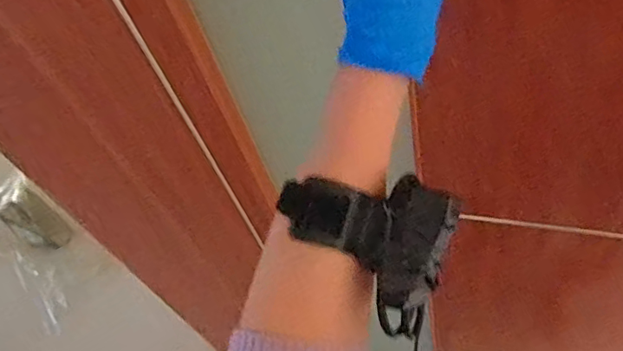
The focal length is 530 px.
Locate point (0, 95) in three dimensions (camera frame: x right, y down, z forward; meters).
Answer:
(-0.398, -0.102, 0.788)

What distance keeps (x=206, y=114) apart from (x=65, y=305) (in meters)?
1.827

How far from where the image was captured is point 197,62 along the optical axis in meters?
0.528

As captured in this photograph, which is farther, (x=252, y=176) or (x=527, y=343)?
(x=527, y=343)

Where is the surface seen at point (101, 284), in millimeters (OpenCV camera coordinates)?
(-801, 433, 2247)

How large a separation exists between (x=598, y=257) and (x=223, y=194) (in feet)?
1.867

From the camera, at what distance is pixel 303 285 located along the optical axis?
292 mm

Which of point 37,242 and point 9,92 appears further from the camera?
point 37,242

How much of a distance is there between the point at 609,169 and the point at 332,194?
0.333m

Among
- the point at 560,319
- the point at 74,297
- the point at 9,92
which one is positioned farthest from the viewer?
the point at 74,297

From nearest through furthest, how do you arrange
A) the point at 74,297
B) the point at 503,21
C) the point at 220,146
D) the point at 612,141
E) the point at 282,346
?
the point at 282,346 → the point at 503,21 → the point at 612,141 → the point at 220,146 → the point at 74,297

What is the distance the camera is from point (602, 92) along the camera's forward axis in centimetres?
41.6

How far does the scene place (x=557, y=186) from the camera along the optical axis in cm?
51.4

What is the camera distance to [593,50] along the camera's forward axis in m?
0.382

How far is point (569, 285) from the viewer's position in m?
0.824

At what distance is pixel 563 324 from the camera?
86.7 cm

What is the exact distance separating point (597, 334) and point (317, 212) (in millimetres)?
788

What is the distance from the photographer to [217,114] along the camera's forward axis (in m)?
0.587

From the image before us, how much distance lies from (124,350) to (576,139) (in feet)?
7.292

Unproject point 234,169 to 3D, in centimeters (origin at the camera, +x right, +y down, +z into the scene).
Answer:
(-8.7, -0.6, 66.0)

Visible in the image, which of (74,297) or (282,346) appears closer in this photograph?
(282,346)

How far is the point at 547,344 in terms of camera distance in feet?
2.951

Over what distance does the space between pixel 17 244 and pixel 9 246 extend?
0.086 ft
